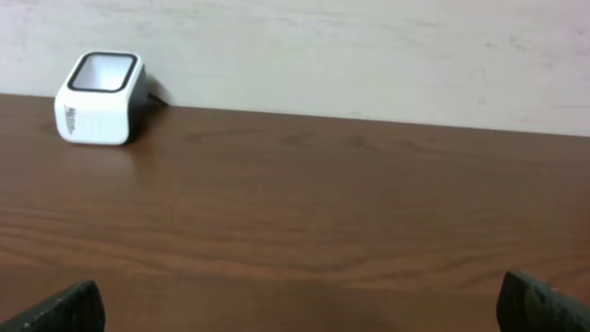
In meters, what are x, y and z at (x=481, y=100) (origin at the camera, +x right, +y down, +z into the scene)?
(0.281, -0.099, 0.588)

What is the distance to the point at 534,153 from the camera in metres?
0.548

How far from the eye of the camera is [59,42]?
55.7cm

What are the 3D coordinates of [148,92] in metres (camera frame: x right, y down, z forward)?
(-0.221, -0.112, 0.589)

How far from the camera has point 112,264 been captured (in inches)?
12.38

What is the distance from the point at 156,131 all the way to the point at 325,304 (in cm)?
33.9

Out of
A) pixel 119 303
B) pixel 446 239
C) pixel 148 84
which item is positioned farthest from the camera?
pixel 148 84

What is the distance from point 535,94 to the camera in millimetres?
582

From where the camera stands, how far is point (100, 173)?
0.424 m

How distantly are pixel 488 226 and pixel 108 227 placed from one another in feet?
1.208

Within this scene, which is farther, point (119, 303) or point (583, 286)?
point (583, 286)

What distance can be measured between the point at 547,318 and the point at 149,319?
261mm

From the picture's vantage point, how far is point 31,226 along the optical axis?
1.132 feet

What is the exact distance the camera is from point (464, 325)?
28.9 centimetres

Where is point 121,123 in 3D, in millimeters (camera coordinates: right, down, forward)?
(-206, -51, 463)

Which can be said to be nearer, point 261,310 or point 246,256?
point 261,310

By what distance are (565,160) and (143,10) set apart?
618 mm

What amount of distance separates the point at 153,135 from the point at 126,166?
0.081 m

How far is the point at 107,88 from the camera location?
47.6cm

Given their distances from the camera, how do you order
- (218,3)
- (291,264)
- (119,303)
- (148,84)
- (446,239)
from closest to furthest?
(119,303), (291,264), (446,239), (218,3), (148,84)

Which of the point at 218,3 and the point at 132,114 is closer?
the point at 132,114

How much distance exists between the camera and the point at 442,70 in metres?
0.566

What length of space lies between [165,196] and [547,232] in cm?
39.2
